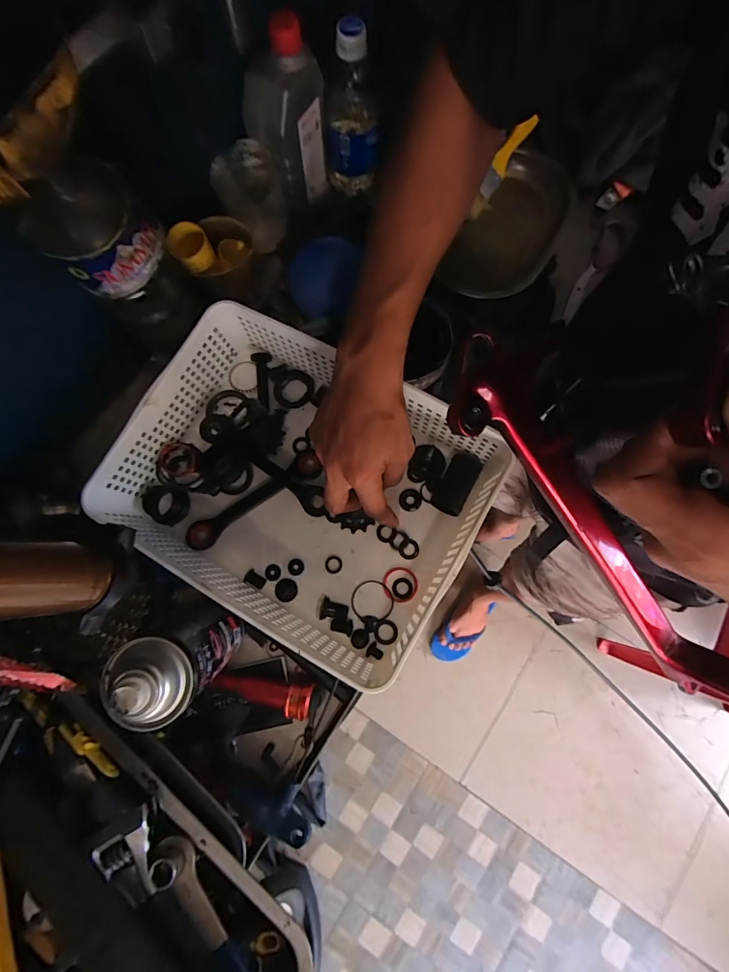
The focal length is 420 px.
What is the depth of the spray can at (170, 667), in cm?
33.5
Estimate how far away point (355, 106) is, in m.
0.45
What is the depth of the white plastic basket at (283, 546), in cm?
41.4
